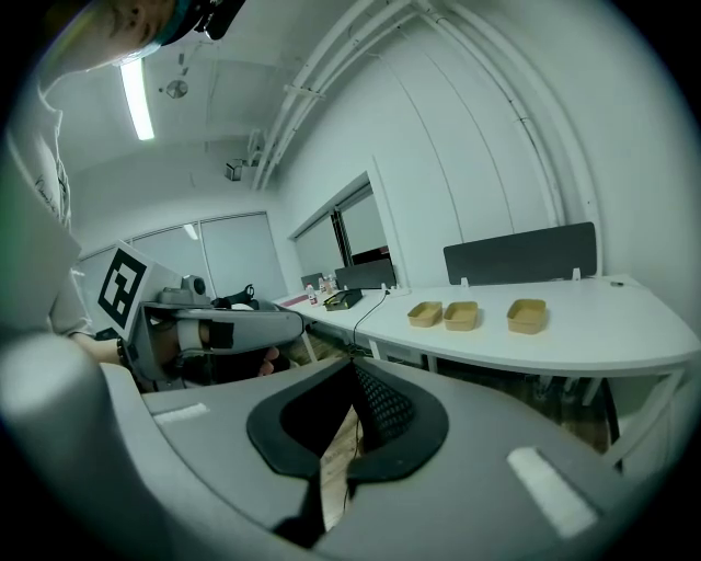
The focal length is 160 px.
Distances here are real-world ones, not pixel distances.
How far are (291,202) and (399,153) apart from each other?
197.4 centimetres

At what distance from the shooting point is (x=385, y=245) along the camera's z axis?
62.13 inches

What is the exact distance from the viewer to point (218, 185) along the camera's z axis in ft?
7.177

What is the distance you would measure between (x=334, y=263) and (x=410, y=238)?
4.115ft

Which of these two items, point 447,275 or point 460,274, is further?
point 447,275

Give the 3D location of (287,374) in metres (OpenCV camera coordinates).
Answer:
(-0.034, 0.051, 0.076)

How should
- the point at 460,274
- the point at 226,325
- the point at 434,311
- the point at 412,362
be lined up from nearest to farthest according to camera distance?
1. the point at 226,325
2. the point at 434,311
3. the point at 460,274
4. the point at 412,362

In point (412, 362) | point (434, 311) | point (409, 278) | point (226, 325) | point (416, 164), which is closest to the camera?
point (226, 325)

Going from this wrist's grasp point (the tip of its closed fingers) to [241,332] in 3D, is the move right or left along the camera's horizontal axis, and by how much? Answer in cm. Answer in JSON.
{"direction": "left", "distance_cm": 8.0}

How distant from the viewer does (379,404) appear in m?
0.073

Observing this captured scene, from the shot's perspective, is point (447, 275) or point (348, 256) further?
point (348, 256)

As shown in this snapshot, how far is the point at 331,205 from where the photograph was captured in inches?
73.64

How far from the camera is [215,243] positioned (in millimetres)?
2194

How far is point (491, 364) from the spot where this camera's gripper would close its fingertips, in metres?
0.485

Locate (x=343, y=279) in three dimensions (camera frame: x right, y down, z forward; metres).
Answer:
(-0.097, 0.029, 1.788)

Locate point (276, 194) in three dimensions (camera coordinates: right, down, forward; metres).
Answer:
(-1.453, -1.591, 2.804)

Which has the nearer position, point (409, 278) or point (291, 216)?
point (409, 278)

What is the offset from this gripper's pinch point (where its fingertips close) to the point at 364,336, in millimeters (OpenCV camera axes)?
(64, 234, 657)

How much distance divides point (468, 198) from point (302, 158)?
2117mm

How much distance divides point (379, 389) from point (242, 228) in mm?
3182

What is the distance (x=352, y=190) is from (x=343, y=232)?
1.750ft

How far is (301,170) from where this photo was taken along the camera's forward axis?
6.614ft

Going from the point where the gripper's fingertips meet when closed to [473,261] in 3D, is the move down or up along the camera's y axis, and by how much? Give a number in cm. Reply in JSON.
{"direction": "up", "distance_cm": 14.1}

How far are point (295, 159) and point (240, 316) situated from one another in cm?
276.5

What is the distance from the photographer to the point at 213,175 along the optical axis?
6.926 feet

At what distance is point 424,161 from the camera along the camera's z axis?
908mm

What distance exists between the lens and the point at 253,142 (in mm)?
1821
